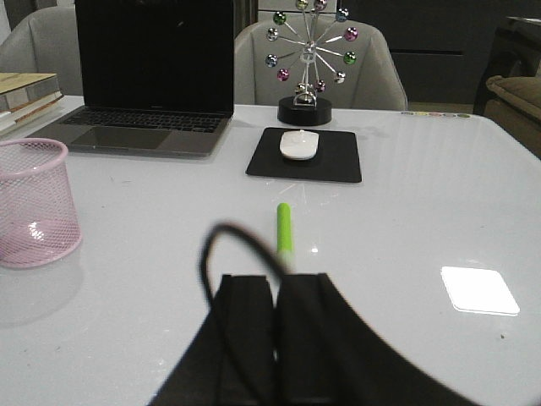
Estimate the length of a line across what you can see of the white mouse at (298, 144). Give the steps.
Real span ≈ 5.7 cm
Opposite edges: (280, 144), (317, 144)
Span in the image = 317 - 280 = 37 px
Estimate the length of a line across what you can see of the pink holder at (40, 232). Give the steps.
Real span ≈ 12.6 cm
Opposite edges: (40, 139), (40, 264)
Span in the image = 264 - 139 = 125 px
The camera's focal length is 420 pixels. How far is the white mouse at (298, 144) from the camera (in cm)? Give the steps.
Depth = focal length × real span / span in the image = 420 × 5.7 / 37 = 64.7 cm
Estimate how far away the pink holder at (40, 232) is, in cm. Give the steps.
Depth = focal length × real span / span in the image = 420 × 12.6 / 125 = 42.3 cm
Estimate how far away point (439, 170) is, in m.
0.616
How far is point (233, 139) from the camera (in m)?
0.715
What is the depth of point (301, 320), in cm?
9.5
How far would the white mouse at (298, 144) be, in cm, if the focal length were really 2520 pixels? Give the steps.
Depth = focal length × real span / span in the image = 2520 × 5.7 / 37 = 388.2 cm
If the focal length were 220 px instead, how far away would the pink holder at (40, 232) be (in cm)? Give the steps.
Depth = focal length × real span / span in the image = 220 × 12.6 / 125 = 22.2 cm
